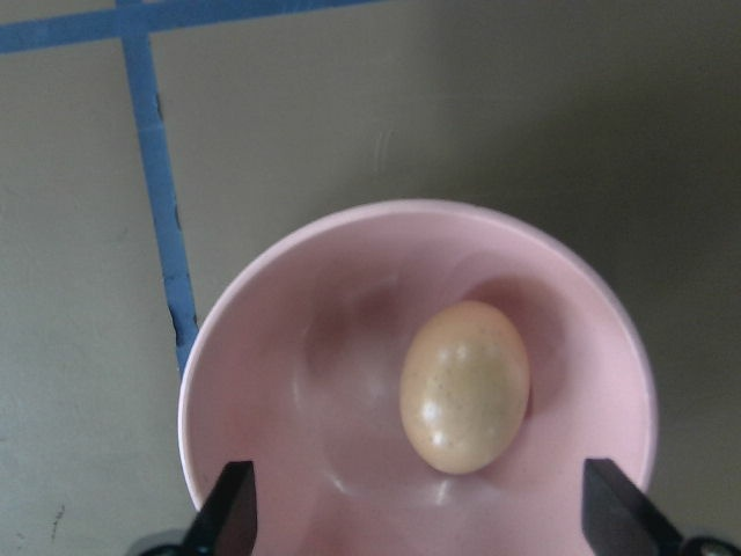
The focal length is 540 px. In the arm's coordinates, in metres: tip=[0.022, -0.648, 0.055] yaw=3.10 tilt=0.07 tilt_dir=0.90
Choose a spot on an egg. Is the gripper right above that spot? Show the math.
Egg: at (464, 388)
Where the gripper would land: (413, 446)
Error right in the image ~ 0.016 m
Error up in the image ~ 0.021 m
Image right, in the arm's axes = (cos(yaw), sin(yaw)) = (cos(3.10), sin(3.10)) = (-0.999, 0.042)
Image up, in the arm's axes = (-sin(yaw), cos(yaw)) = (-0.042, -0.999)
Move = error right * image right + error up * image up = 0.016 * (-0.999, 0.042) + 0.021 * (-0.042, -0.999) = (-0.017, -0.020) m
Target = tip + move = (0.022, -0.648) + (-0.017, -0.020) = (0.005, -0.668) m
Distance to move = sqrt((-0.017)**2 + (-0.020)**2) = 0.026 m
Lined up (within 0.02 m)? 0.026 >= 0.02, so no
